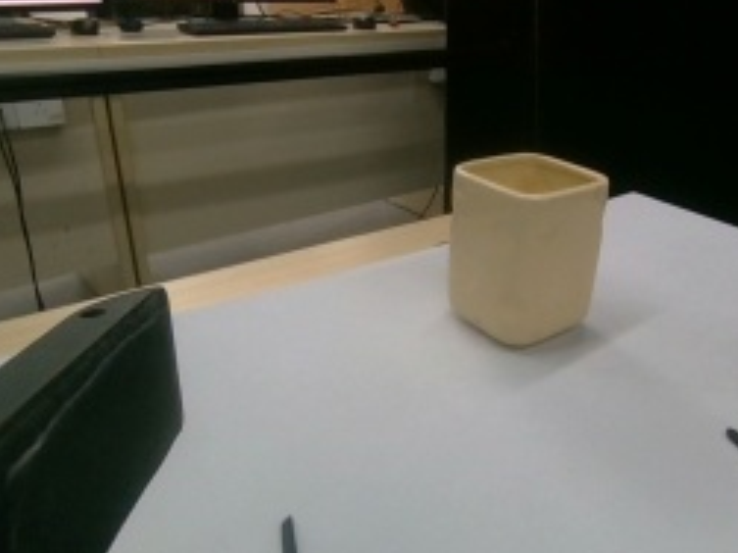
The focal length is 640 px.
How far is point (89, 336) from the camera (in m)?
0.075
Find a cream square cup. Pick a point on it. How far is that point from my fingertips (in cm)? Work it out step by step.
Where the fingertips would meet: pixel (469, 310), depth ≈ 11.4 cm
Cream square cup: pixel (530, 198), depth ≈ 37.9 cm
Forward = object depth - fingertip depth = 37.9 - 11.4 = 26.5 cm
Right of the fingertips ≈ 5.9 cm
Down from the fingertips ≈ -4.9 cm
Straight-line distance = √(forward² + right² + down²) = √(26.5² + 5.9² + (-4.9)²) = 27.6 cm
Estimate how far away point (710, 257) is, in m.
0.578
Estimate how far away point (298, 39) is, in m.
1.451
